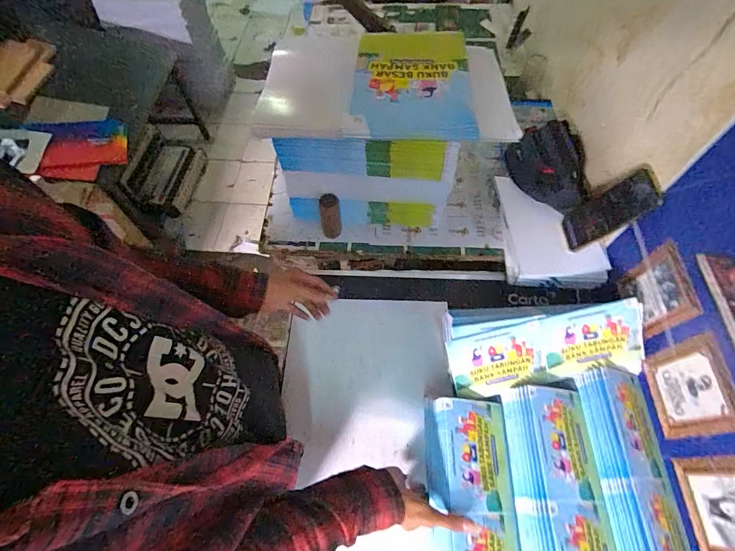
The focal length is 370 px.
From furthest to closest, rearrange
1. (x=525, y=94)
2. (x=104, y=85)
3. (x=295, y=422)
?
(x=104, y=85), (x=525, y=94), (x=295, y=422)

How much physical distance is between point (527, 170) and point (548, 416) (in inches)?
19.51

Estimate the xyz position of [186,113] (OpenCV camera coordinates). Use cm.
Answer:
(-110.4, -98.9, 224.0)

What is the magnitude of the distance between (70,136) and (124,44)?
107.8 centimetres

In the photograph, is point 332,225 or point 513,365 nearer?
point 513,365

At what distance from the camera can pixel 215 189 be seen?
204.6 cm

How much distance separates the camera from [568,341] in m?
0.60

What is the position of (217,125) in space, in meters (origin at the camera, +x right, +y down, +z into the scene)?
(-0.920, -0.922, 2.257)

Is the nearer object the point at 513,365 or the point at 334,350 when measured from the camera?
the point at 513,365

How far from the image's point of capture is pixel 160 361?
0.31m

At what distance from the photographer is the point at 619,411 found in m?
0.56

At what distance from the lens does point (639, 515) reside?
0.50 meters

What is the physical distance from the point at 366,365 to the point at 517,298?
353 millimetres

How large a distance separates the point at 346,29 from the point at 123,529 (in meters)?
1.49

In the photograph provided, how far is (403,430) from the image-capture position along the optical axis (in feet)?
2.14

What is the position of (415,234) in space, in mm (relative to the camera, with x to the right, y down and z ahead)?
(106, -92, 819)

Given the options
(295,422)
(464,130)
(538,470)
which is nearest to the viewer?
(538,470)

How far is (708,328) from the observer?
504mm

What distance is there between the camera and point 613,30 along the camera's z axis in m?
0.76

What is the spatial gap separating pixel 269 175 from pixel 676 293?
6.286 feet

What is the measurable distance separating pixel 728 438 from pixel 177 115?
263.4cm

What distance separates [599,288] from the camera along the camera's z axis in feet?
2.44

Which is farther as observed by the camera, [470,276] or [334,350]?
[470,276]
